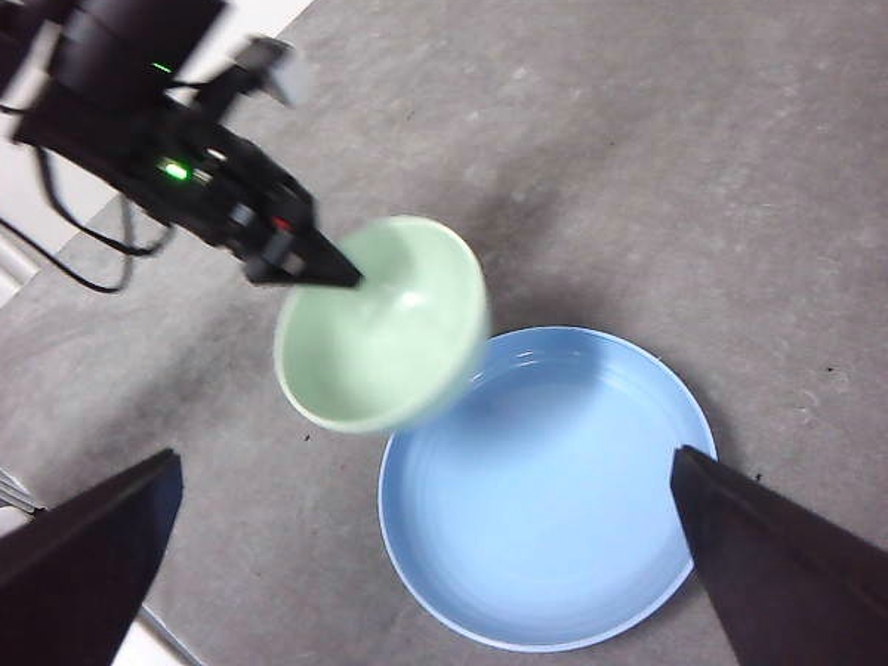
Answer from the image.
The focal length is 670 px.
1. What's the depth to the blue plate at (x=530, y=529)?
around 38.9cm
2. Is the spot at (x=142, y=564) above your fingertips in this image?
no
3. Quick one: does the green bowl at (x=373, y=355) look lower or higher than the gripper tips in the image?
higher
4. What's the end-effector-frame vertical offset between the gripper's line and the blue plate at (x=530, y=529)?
down: 18.9cm
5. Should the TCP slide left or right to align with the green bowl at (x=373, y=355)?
left
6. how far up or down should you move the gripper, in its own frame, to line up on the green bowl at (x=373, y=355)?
down: 12.0cm
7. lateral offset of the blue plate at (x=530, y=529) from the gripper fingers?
right: 6.0cm
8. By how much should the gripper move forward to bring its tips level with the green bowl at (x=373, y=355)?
around 30.3cm
